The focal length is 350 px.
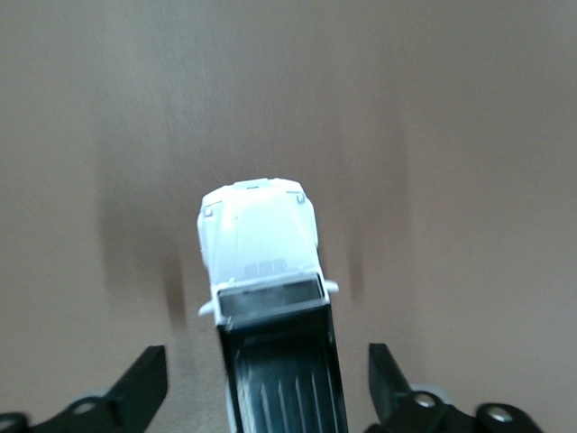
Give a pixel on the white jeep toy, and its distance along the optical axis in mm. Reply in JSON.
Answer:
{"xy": [262, 271], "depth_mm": 128}

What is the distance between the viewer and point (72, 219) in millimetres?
161

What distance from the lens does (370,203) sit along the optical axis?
18.3cm

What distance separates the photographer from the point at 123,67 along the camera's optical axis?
0.162m

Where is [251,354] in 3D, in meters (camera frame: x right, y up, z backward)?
(-0.014, -0.046, -0.120)

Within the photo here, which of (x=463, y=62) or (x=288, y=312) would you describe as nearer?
(x=288, y=312)

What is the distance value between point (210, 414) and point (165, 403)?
0.023 m

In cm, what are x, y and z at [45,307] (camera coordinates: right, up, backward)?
(-11.4, -4.0, -16.1)

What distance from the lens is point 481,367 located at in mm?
196

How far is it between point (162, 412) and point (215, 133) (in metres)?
0.139

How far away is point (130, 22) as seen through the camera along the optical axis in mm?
161

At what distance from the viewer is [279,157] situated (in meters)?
0.175

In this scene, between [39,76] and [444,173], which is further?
[444,173]

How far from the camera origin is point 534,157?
19.6 cm

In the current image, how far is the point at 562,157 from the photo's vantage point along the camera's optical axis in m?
0.199

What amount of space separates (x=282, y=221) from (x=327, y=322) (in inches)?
1.62

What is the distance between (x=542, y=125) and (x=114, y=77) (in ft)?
0.748
